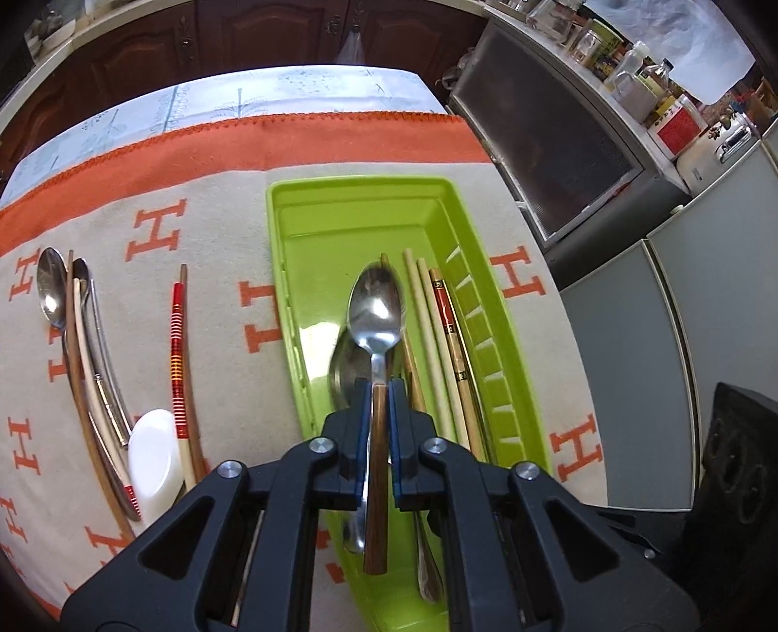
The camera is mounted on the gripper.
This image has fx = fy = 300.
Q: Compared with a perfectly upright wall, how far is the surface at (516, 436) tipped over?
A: 8 degrees.
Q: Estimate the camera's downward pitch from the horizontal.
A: 66 degrees.
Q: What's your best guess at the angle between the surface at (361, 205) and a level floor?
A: 78 degrees.
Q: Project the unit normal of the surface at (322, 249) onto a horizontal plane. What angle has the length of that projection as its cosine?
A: 88 degrees.
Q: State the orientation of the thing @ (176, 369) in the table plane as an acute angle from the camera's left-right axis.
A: 81 degrees.
